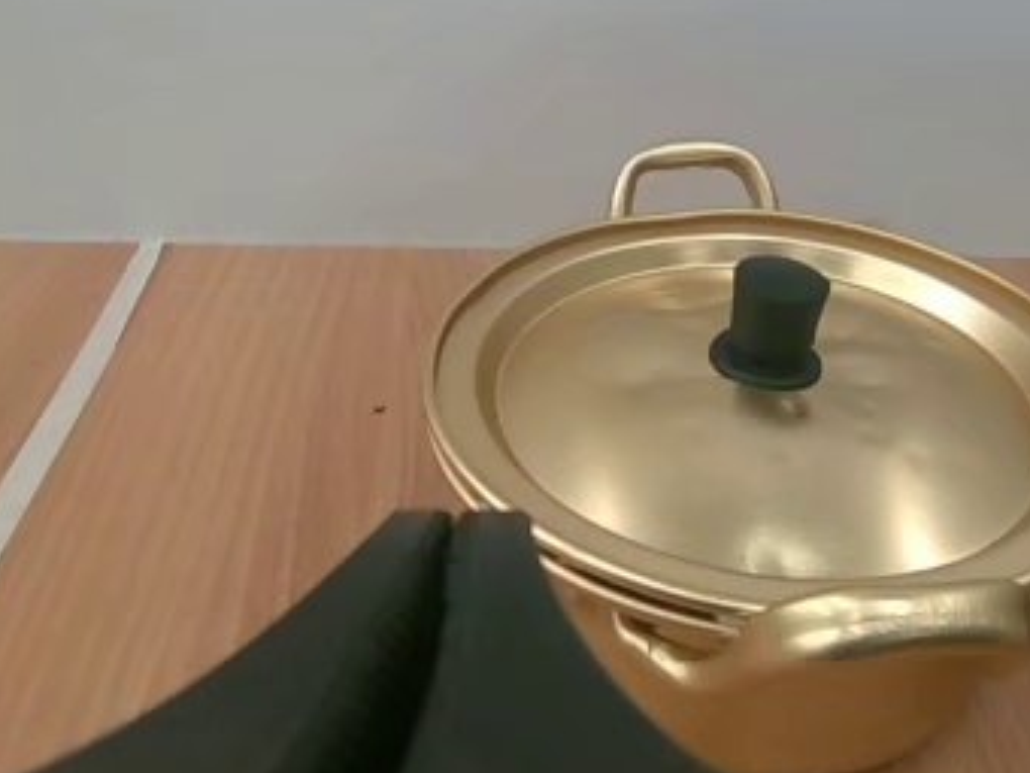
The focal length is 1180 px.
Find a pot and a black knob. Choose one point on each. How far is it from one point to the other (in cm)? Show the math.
Pot: at (810, 456), depth ≈ 25.9 cm
Black knob: at (783, 295), depth ≈ 27.4 cm
Gap in the image plane ≈ 3.5 cm
Depth gap = 27.4 - 25.9 = 1.5 cm
Distance = sqrt(gap in the image plane^2 + depth gap^2) = sqrt(3.5^2 + 1.5^2) = 3.8 cm
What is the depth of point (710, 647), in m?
0.224
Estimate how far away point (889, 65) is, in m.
0.466
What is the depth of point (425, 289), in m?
0.466
